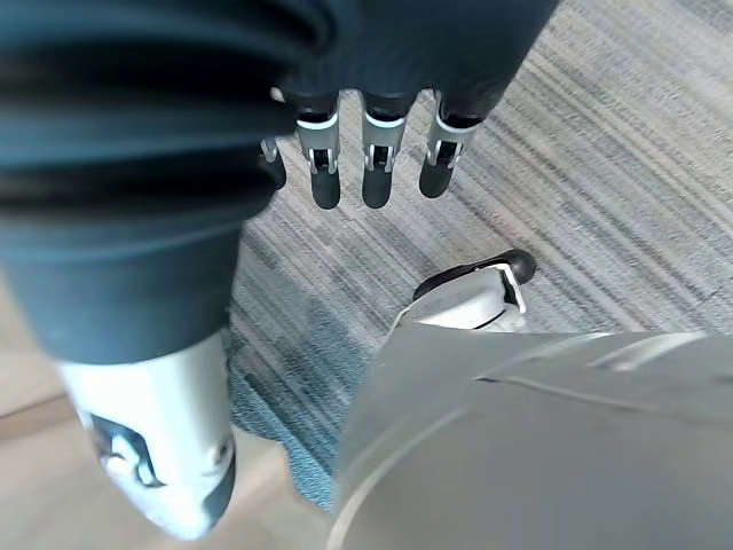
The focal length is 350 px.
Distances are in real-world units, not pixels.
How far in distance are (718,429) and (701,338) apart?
0.180 ft

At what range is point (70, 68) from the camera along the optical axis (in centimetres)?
3.8

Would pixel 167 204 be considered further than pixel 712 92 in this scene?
No

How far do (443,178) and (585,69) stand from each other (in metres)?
0.567

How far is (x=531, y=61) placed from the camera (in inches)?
21.51

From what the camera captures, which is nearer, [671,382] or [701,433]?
[701,433]

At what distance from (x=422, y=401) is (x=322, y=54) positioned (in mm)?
138

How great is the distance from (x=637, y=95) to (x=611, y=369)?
1.976ft

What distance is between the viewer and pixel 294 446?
62.3cm

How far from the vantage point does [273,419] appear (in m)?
0.634

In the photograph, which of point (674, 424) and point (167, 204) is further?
point (674, 424)

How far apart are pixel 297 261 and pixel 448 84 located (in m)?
0.569

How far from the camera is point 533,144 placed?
54.6 centimetres

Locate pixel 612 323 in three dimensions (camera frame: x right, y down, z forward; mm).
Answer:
(390, 54, 529)

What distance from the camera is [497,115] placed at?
21.88 inches

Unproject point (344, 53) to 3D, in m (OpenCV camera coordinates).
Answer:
(-0.002, -0.041, 0.060)

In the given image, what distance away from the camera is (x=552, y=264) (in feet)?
1.782

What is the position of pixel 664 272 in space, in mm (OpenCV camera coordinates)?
(459, -25, 514)

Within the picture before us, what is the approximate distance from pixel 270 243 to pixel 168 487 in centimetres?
58.8

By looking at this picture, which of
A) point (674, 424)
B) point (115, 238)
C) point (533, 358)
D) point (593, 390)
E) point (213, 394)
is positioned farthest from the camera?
point (533, 358)

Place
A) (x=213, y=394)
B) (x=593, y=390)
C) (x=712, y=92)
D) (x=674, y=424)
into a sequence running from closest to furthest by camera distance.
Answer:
(x=213, y=394), (x=674, y=424), (x=593, y=390), (x=712, y=92)

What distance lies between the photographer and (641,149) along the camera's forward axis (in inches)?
20.29

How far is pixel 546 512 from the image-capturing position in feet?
0.295
